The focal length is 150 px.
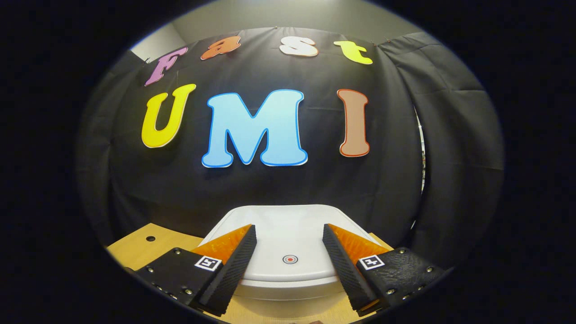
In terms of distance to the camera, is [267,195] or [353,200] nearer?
[267,195]

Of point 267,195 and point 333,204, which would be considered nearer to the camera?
point 267,195

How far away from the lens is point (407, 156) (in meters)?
0.471

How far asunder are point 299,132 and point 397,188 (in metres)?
0.512

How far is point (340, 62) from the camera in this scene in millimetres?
456

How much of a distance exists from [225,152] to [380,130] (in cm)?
60.4

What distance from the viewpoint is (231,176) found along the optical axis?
1.425 ft

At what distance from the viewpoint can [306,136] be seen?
0.449 metres

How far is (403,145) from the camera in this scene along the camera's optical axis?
18.65 inches

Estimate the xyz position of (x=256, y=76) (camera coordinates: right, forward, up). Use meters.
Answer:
(-0.123, 0.425, 0.382)

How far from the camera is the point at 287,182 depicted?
1.508ft

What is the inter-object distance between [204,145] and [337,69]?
2.079ft

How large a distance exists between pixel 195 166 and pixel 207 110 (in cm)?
23.0

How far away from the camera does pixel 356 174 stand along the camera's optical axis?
51.2cm

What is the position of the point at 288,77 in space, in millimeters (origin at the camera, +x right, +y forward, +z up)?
(-3, 437, 379)

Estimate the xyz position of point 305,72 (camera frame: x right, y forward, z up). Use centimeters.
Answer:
(6.2, 44.3, 42.0)

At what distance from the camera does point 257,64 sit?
42.4cm

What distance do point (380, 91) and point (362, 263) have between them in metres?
0.716

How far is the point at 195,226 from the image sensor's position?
1.475 feet

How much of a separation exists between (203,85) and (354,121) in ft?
2.024

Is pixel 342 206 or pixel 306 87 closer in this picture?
pixel 306 87
